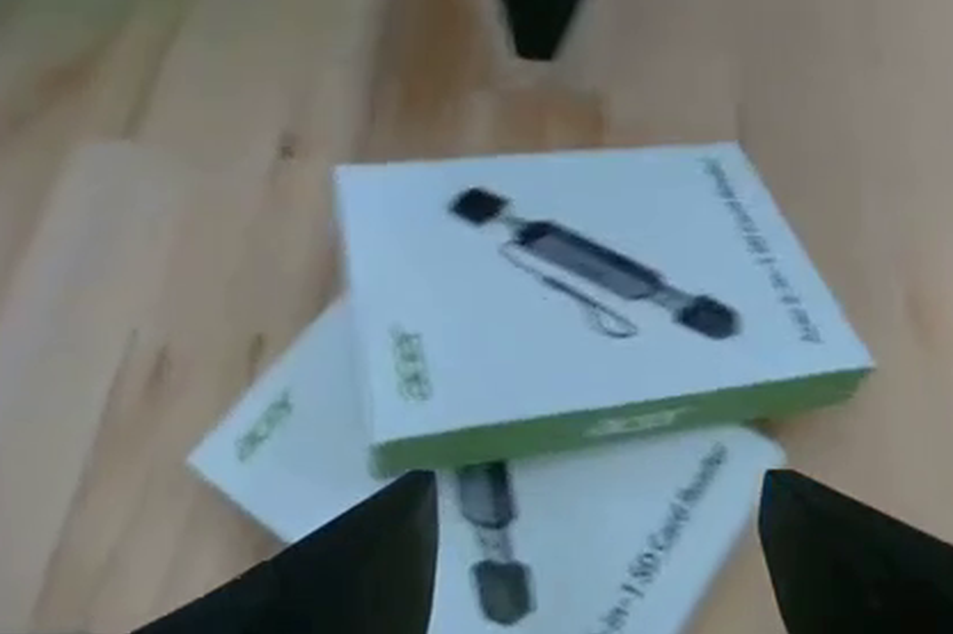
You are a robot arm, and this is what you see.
Prompt: How far is the top packet near (589, 289) from where the fingertips are in cm?
Response: 7.5 centimeters

